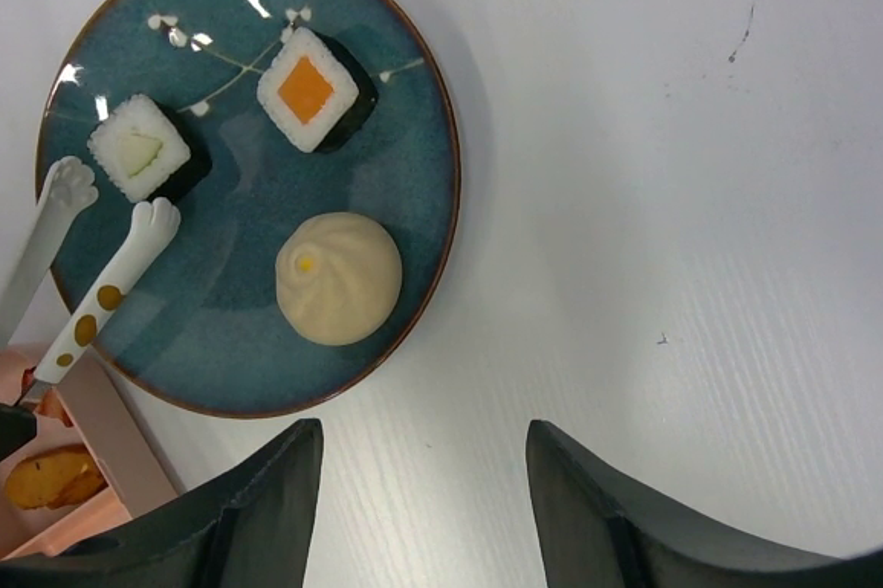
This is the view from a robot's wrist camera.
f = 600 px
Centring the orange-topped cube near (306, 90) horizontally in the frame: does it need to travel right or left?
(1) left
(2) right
(2) right
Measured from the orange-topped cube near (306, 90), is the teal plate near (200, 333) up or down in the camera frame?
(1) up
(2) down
(2) down
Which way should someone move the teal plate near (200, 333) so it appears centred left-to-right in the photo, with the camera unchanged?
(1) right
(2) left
(1) right
